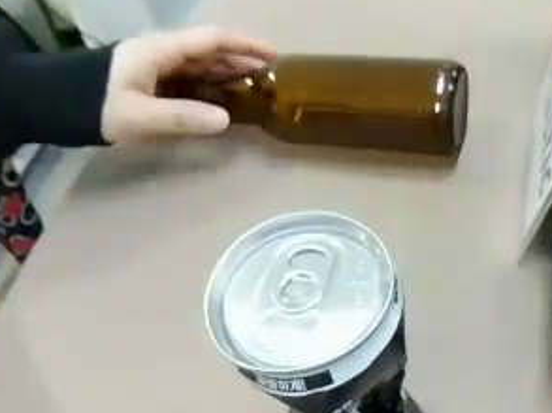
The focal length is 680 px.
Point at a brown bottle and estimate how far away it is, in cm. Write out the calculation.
Position in the image: (326, 100)
Endpoints: (309, 144), (316, 56)
Size in pixels = sqrt((316 - 309)**2 + (144 - 56)**2) = 88 px
Actual size ~ 5.2 cm
Distance = focal length * actual size / size in pixels = 680 * 5.2 / 88 = 40.2 cm
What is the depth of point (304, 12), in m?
0.498
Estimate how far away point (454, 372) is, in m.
0.306
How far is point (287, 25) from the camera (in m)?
0.491
